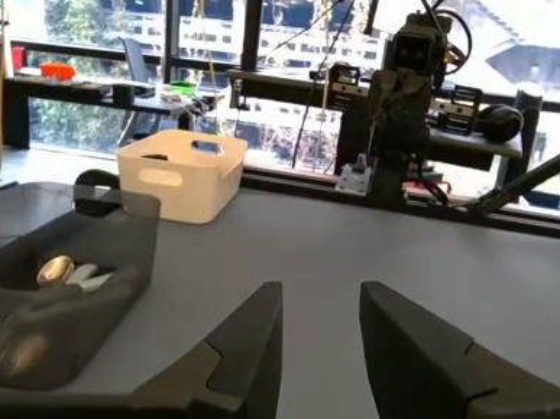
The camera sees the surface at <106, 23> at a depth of 308.4cm.
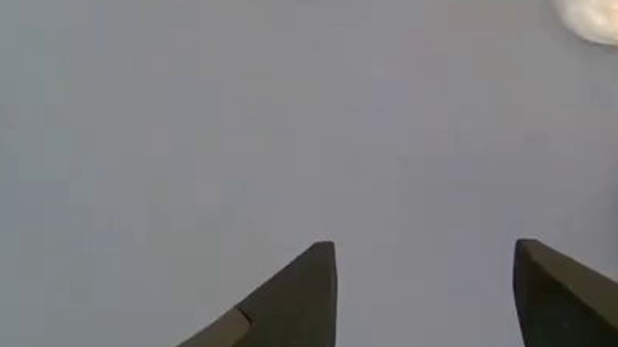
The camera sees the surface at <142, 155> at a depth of 30.4cm.
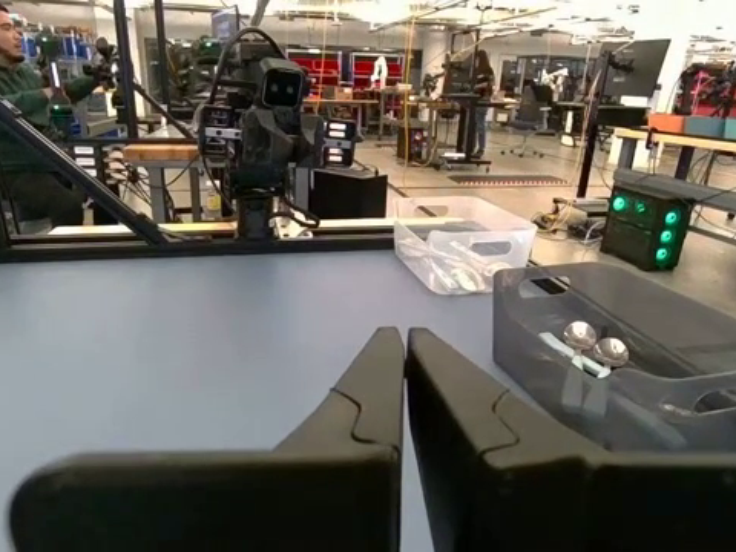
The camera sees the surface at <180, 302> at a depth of 58.1cm.
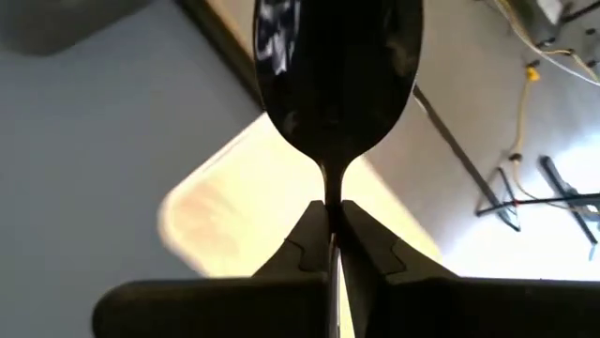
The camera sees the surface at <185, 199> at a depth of 25.9cm.
